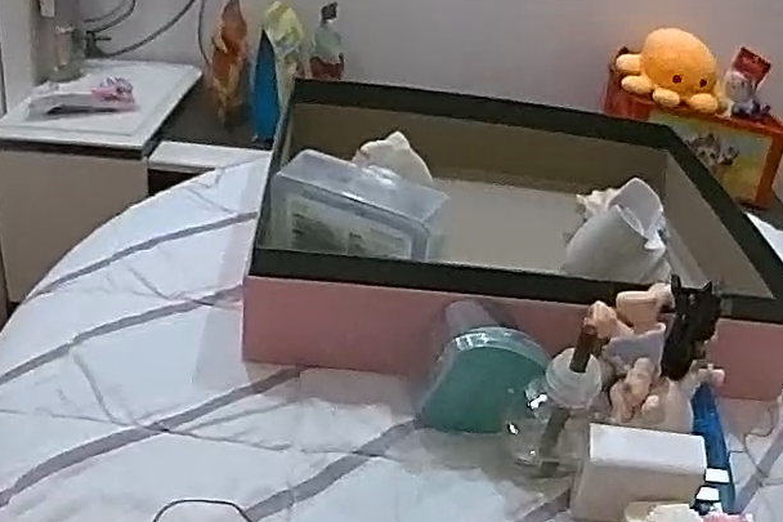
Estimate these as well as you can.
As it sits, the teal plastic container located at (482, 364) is 4cm tall.
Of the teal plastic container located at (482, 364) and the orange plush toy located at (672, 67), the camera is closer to the teal plastic container.
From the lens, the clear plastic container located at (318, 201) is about 39cm away.
